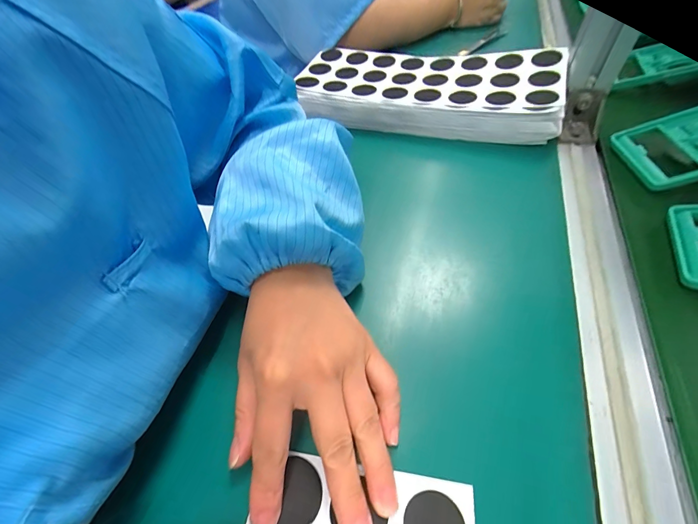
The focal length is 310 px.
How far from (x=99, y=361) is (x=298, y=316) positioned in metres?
0.094

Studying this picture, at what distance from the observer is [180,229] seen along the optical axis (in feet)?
0.648

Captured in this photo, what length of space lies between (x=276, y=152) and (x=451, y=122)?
0.218m

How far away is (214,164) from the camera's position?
248mm

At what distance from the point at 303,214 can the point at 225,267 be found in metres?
0.058

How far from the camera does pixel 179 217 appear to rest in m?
0.194

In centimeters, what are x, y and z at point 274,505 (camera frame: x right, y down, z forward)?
(-3.8, 12.3, 15.9)

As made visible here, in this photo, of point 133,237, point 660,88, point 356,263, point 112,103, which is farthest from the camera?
point 660,88

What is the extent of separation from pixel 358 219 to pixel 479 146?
0.674 ft

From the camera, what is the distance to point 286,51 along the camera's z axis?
546 millimetres

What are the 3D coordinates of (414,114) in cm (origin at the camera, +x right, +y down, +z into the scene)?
(7.3, -16.4, 34.7)

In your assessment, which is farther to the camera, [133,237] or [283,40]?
[283,40]

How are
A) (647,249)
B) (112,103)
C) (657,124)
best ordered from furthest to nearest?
(657,124)
(647,249)
(112,103)

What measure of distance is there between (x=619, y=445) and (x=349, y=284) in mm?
178

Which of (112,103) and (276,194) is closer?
(112,103)

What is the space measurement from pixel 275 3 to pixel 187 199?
48.8 centimetres

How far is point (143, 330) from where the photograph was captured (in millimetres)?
167

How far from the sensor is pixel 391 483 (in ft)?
0.527

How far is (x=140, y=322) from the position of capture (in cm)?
16.6

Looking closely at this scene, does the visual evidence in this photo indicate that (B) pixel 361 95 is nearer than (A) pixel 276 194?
No

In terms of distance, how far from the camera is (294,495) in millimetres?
169

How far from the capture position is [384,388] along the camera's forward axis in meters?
0.178

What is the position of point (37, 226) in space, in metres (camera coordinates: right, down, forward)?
(-0.112, -0.013, 0.113)
